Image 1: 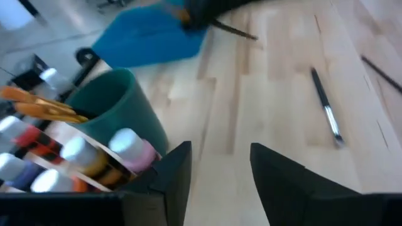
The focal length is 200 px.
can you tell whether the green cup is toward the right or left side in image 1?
left
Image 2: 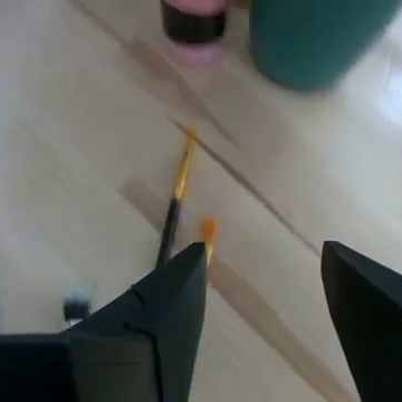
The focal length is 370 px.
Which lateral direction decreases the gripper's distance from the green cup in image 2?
right
